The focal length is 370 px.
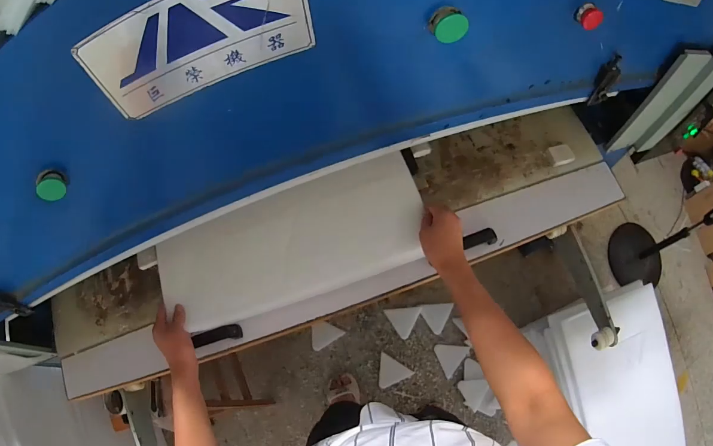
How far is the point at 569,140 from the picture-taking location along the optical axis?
0.73m

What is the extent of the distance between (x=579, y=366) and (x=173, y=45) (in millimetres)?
1403

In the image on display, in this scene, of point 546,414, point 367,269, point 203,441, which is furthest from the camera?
point 367,269

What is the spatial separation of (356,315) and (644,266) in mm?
1501

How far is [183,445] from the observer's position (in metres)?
0.42

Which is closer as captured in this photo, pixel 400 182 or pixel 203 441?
pixel 203 441

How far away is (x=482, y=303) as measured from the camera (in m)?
0.50

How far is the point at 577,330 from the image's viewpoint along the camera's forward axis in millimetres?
1095

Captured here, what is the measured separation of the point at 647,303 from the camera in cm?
111.0

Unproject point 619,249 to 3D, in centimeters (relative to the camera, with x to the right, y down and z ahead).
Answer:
(132.2, 9.2, 150.0)

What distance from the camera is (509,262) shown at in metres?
1.46

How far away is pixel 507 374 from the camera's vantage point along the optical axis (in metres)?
0.43

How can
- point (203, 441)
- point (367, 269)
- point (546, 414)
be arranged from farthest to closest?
point (367, 269)
point (203, 441)
point (546, 414)

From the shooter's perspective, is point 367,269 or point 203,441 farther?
point 367,269

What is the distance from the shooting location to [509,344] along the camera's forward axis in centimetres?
44.8

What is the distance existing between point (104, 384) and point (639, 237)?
2.24 meters

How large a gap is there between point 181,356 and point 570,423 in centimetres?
56.2

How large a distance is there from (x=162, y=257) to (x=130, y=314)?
6.76 inches

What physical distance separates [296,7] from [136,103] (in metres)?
0.17

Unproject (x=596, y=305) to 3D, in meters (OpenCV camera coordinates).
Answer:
(0.529, 0.167, 0.668)

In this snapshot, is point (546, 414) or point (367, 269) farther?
point (367, 269)

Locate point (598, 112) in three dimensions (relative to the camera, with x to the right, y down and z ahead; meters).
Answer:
(0.627, -0.311, 0.784)

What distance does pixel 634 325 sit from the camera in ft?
3.46
